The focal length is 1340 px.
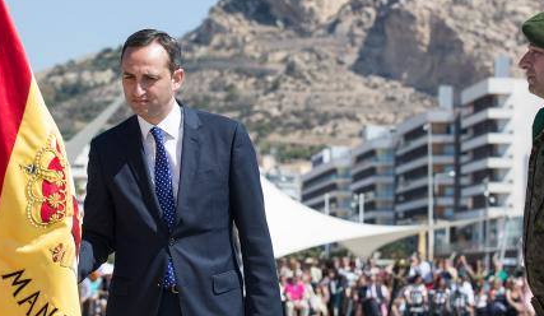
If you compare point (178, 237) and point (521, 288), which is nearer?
point (178, 237)

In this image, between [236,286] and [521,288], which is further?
[521,288]

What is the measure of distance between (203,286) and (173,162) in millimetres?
555

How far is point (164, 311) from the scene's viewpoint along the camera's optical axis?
5.32 meters

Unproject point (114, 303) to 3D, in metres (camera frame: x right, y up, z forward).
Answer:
(-0.64, -0.59, 5.40)

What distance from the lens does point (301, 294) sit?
3896cm

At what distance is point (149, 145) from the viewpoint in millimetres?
5594

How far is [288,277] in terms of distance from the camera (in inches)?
1514

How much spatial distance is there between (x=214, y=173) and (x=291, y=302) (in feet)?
110

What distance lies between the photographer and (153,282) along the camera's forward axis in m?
5.33

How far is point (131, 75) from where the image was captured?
5.48 m

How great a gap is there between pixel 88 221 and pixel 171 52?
0.78 metres

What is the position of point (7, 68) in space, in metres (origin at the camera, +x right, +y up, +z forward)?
(-1.04, 0.35, 5.23)

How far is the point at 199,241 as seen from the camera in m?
5.40

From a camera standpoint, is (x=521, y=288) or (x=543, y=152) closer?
(x=543, y=152)

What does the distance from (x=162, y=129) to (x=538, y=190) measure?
154 centimetres

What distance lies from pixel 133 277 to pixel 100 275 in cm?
3321

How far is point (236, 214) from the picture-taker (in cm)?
551

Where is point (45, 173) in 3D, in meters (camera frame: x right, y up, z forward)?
(-0.88, -0.06, 5.16)

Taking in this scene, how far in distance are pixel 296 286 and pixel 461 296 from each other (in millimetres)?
4697

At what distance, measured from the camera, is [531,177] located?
5.29 meters
